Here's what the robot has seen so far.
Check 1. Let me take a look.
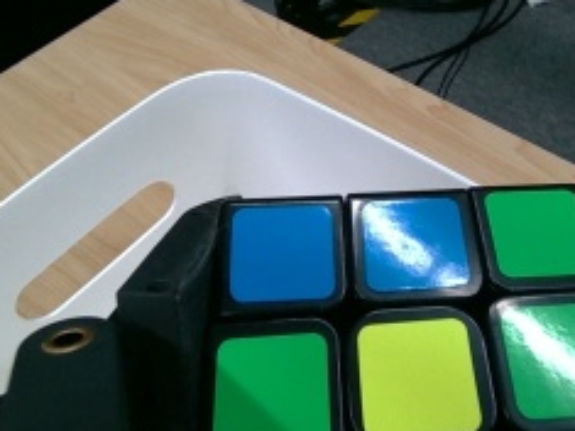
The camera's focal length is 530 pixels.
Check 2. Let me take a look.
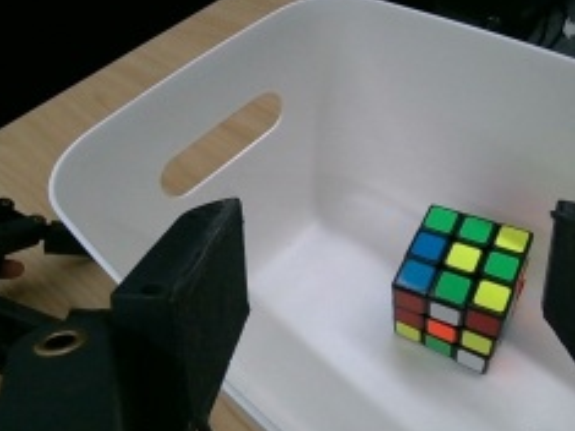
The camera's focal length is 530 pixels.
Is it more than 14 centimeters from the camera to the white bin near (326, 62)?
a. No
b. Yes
b. Yes
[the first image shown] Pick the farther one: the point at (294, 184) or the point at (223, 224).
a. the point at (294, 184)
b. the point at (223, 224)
a. the point at (294, 184)
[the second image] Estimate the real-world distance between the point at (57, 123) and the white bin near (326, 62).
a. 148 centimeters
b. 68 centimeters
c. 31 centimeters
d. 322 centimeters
c. 31 centimeters
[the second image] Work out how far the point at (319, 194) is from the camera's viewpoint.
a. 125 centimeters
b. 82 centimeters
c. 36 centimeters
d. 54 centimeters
c. 36 centimeters
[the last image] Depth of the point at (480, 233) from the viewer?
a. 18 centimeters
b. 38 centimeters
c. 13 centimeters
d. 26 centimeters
d. 26 centimeters
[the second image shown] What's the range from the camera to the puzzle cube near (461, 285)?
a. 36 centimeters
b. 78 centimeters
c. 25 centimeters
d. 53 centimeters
c. 25 centimeters
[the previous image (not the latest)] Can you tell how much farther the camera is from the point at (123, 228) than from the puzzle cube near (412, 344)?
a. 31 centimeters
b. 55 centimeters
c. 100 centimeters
a. 31 centimeters
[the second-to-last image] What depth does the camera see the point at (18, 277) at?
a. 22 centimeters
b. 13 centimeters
a. 22 centimeters
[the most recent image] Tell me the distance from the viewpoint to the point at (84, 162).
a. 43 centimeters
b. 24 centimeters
b. 24 centimeters
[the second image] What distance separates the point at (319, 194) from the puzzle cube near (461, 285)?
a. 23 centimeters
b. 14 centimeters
b. 14 centimeters
